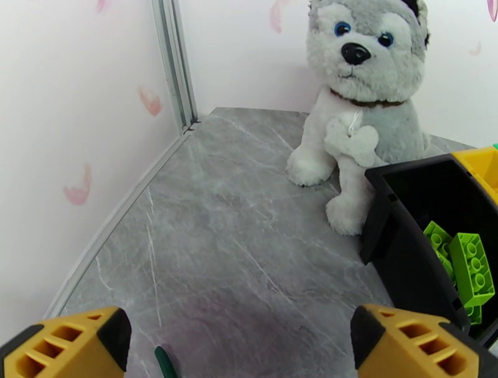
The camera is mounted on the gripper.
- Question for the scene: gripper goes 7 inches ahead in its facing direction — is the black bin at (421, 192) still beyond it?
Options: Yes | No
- No
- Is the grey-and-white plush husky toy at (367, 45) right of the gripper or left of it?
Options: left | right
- right
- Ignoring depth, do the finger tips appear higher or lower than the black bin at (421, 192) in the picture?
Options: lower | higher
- lower
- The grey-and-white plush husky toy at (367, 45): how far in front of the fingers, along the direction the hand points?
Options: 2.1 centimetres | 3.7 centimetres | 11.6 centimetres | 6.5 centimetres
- 11.6 centimetres
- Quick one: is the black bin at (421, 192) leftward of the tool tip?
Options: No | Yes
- No
